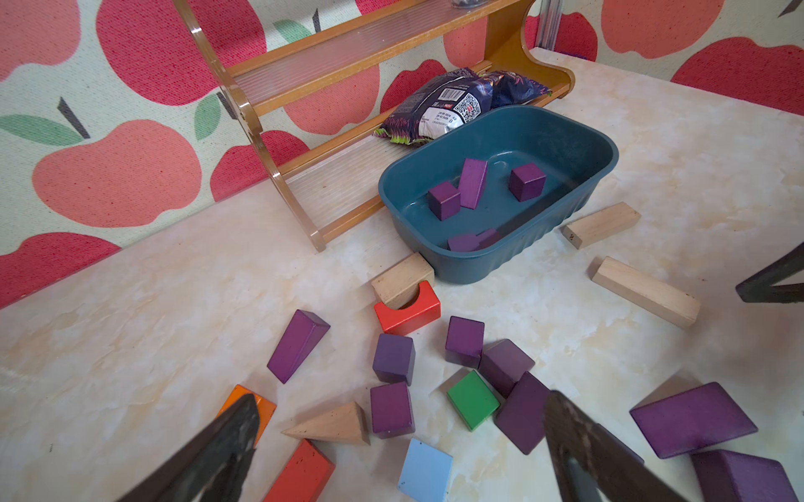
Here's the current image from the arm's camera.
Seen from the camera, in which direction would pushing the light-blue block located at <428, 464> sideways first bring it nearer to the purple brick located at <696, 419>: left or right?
right
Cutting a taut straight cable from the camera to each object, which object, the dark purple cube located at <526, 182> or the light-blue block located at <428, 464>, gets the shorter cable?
the light-blue block
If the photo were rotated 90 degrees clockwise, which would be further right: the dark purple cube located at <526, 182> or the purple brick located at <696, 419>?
the dark purple cube
